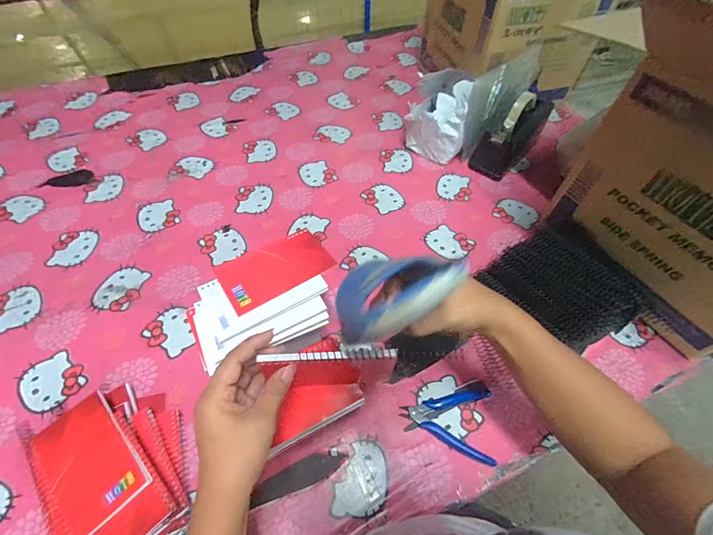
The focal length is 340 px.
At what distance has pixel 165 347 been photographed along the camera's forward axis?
1.633 ft

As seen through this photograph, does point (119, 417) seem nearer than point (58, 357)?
Yes

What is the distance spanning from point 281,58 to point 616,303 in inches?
42.15

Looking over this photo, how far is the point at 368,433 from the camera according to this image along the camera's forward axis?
17.17 inches

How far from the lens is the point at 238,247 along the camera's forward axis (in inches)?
23.95

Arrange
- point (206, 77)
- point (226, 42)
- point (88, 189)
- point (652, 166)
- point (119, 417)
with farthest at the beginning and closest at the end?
point (226, 42) → point (206, 77) → point (88, 189) → point (652, 166) → point (119, 417)

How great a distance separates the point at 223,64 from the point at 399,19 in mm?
1252

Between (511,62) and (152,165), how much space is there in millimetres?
803

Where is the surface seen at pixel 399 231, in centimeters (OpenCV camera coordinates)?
(8.0, -6.6, 63.6)

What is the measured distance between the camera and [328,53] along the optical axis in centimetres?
104.4

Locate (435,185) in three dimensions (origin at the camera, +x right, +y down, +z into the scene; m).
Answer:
(0.165, -0.172, 0.716)

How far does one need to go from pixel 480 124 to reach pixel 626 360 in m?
0.491

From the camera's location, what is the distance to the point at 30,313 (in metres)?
0.525

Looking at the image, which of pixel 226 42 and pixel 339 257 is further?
pixel 226 42

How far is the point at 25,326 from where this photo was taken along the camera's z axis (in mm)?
512

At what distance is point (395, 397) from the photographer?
1.507 feet

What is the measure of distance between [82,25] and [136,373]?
153.9 centimetres

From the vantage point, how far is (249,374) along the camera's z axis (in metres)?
0.327

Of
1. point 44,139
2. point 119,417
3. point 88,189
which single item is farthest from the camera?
point 44,139

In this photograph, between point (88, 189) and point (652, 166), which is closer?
point (652, 166)

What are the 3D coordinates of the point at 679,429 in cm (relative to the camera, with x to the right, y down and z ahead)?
(127.8, 64.2, 135.3)

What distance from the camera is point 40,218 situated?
0.639 m

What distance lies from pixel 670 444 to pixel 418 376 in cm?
26.3
